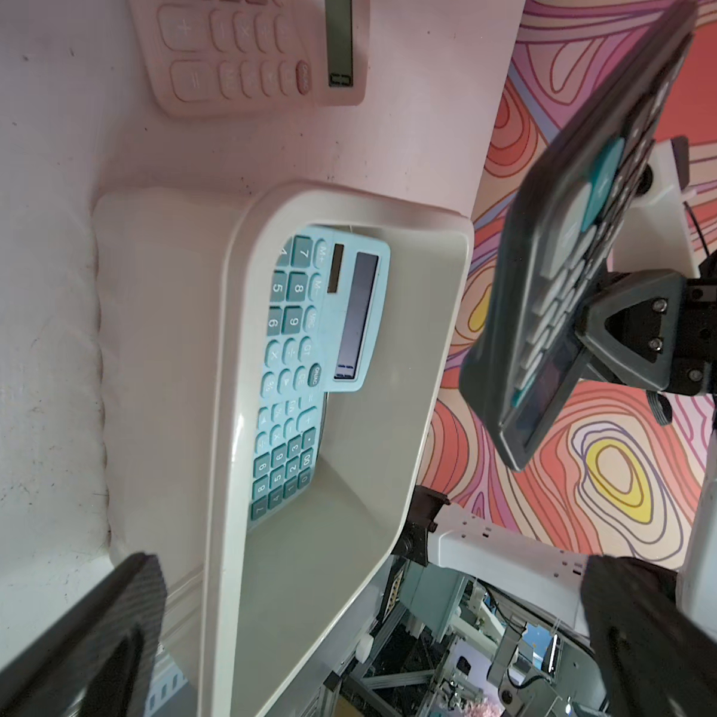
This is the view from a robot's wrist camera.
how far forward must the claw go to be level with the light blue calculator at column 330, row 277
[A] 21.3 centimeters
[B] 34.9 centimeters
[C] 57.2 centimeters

A

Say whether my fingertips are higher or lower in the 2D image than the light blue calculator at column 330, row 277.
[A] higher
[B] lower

B

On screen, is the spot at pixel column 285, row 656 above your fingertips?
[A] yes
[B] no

B

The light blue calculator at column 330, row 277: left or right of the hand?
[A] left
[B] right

A

